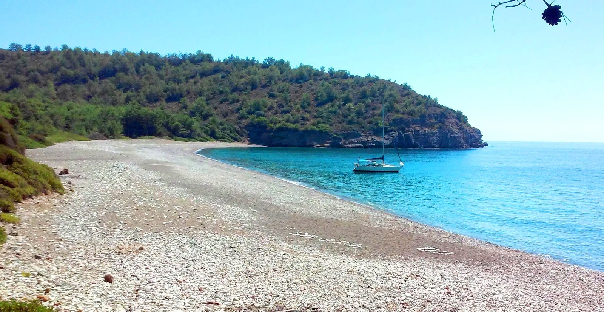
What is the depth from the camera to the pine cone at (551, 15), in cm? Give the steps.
Opposite edges: (541, 15), (562, 15)
Real size parallel to the image plane: about 19.4 cm
Apparent size = 562 - 541 = 21 px
Focal length: about 390 px
Depth = focal length * real size / apparent size = 390 * 19.4 / 21 = 360.3 cm
